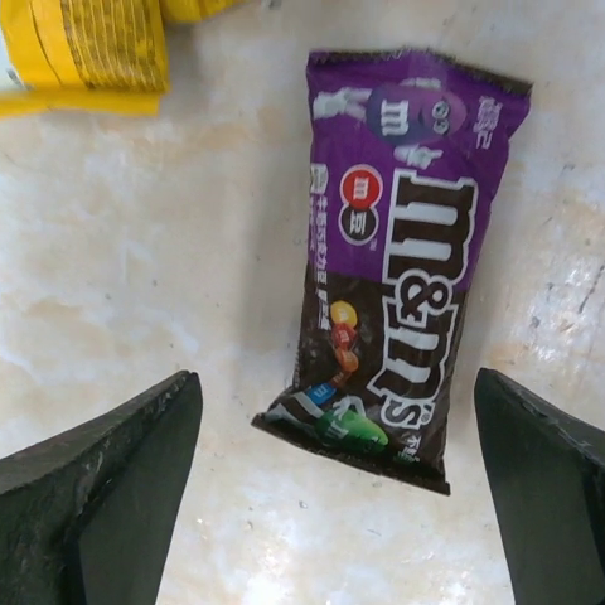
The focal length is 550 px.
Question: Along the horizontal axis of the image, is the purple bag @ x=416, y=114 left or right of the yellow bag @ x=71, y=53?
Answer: Right

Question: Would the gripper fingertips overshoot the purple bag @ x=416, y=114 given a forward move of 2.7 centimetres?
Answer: No

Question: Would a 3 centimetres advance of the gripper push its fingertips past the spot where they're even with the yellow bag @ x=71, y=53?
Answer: No

